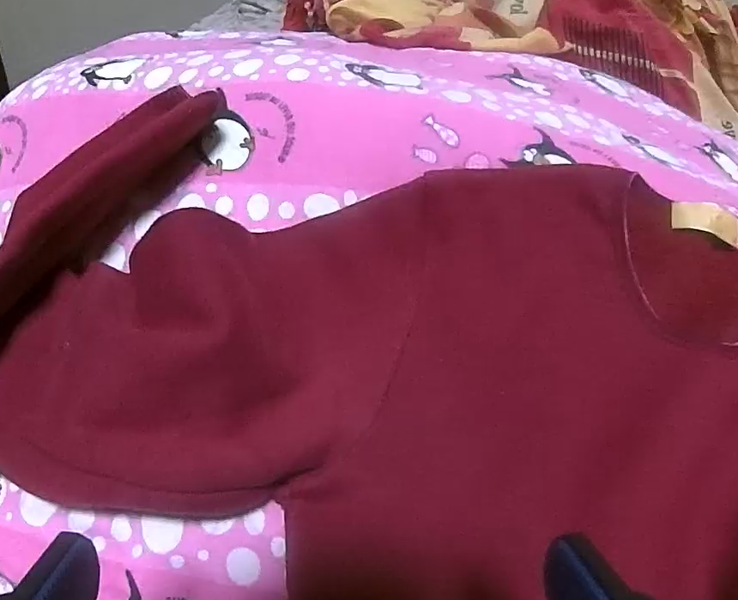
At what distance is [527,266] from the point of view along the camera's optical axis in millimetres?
257

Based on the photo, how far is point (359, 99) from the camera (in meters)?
0.295

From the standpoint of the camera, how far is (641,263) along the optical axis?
0.255 metres

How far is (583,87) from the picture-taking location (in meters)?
0.403

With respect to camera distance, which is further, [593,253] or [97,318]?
[593,253]

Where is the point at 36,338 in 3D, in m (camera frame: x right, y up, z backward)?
(-0.163, -0.014, -0.222)

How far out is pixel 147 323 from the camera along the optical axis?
19.7 cm

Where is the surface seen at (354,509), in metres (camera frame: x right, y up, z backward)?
(-0.004, -0.074, -0.178)

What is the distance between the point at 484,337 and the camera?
0.771ft

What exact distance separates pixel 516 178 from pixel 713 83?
0.630 m

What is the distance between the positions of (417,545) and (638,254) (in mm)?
190

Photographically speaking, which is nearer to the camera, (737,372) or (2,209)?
(737,372)

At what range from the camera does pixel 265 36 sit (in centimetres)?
40.7

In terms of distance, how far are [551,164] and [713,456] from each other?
0.588ft

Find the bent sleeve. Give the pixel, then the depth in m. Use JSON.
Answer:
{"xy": [125, 340], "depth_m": 0.189}

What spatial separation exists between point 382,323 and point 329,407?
2.05 inches

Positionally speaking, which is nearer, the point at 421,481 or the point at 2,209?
the point at 421,481

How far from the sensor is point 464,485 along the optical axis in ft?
0.613
